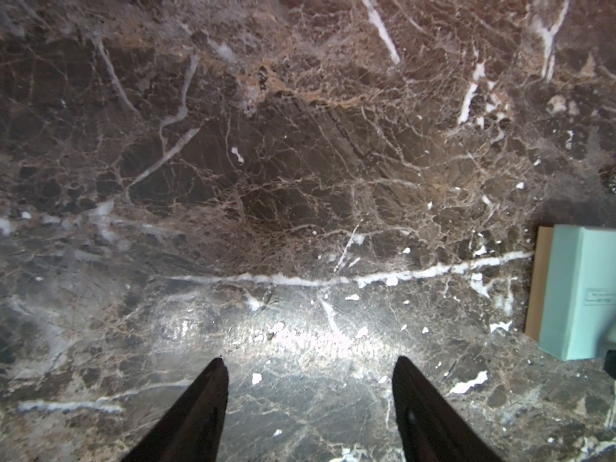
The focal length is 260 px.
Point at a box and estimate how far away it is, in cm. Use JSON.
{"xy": [585, 268], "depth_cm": 15.7}
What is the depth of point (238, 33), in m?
0.14
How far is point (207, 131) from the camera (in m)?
0.14
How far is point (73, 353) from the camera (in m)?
0.14
